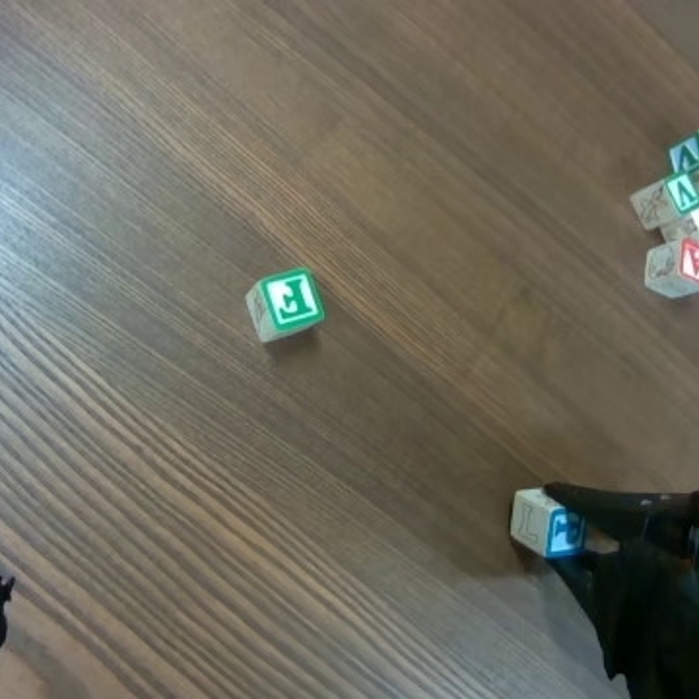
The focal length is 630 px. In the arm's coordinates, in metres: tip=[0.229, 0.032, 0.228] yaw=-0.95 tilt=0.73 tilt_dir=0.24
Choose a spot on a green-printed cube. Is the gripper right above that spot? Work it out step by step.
Green-printed cube: at (282, 298)
Spot straight below the gripper: (150, 512)
Gap right in the picture ≈ 0.058 m
Gap up in the picture ≈ 0.111 m
Picture right, in the arm's axes = (cos(yaw), sin(yaw)) = (cos(-0.95), sin(-0.95)) = (0.582, -0.813)
Picture up, in the arm's axes = (-sin(yaw), cos(yaw)) = (0.813, 0.582)
Move = gap right × picture right + gap up × picture up = 0.058 × (0.582, -0.813) + 0.111 × (0.813, 0.582) = (0.124, 0.017) m
Target = tip + move = (0.229, 0.032) + (0.124, 0.017) = (0.353, 0.049) m
Distance to move = √(0.124² + 0.017²) = 0.125 m
Lined up (within 0.02 m)? 0.125 ≥ 0.02, so no
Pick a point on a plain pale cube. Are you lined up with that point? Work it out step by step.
Plain pale cube: at (546, 527)
Spot straight below the gripper: (150, 512)
Gap right in the picture ≈ 0.218 m
Gap up in the picture ≈ -0.007 m
Picture right, in the arm's axes = (cos(yaw), sin(yaw)) = (cos(-0.95), sin(-0.95)) = (0.582, -0.813)
Picture up, in the arm's axes = (-sin(yaw), cos(yaw)) = (0.813, 0.582)
Move = gap right × picture right + gap up × picture up = 0.218 × (0.582, -0.813) + (-0.007) × (0.813, 0.582) = (0.121, -0.181) m
Target = tip + move = (0.229, 0.032) + (0.121, -0.181) = (0.350, -0.149) m
Distance to move = √(0.121² + (-0.181)²) = 0.218 m
Lined up (within 0.02 m)? 0.218 ≥ 0.02, so no
